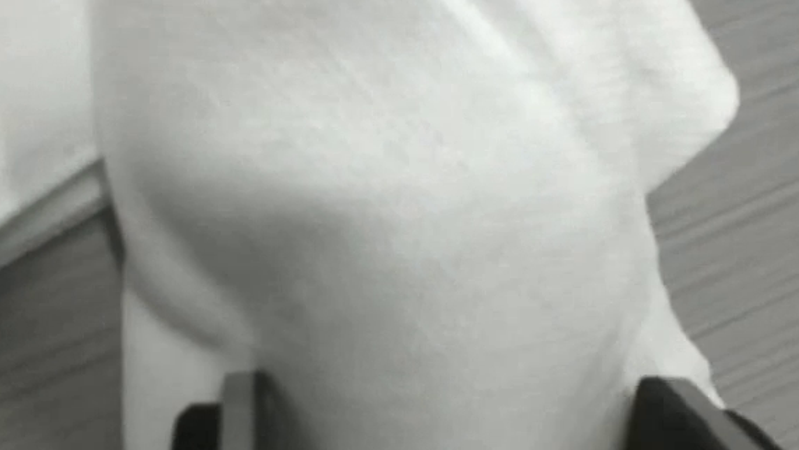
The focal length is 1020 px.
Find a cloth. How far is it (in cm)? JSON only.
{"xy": [412, 83], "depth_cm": 13.6}
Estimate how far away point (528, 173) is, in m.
0.14
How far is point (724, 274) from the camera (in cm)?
20.6
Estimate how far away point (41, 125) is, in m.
0.14
